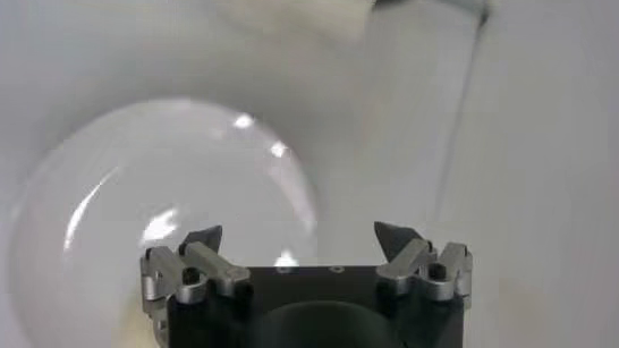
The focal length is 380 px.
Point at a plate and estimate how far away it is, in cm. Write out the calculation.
Position in the image: (174, 169)
Endpoints: (10, 290), (288, 148)
Size in pixels = √((288 − 10)² + (290 − 148)²) = 312 px
Physical size ≈ 30.1 cm
Distance = focal length × physical size ÷ size in pixels = 380 × 30.1 ÷ 312 = 36.7 cm
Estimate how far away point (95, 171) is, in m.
0.37
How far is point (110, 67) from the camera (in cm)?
38.1
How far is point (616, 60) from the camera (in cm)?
40.0
